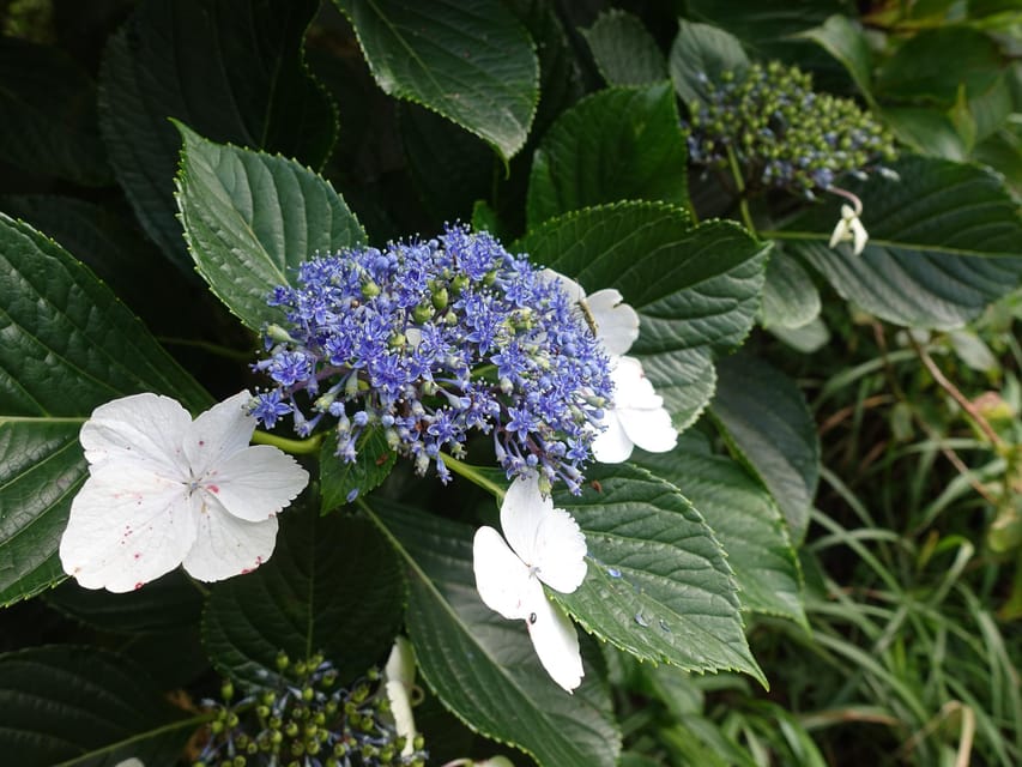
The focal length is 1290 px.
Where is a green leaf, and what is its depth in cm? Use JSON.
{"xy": [664, 287], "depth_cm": 32.9}
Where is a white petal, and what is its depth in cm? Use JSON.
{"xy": [126, 529], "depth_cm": 24.9}
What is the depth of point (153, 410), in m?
0.254
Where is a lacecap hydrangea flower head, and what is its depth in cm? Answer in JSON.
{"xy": [439, 356], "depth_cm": 25.8}
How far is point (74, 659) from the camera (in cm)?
32.6
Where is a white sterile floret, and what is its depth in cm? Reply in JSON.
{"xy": [175, 493], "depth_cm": 25.4}
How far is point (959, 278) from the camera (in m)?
0.419
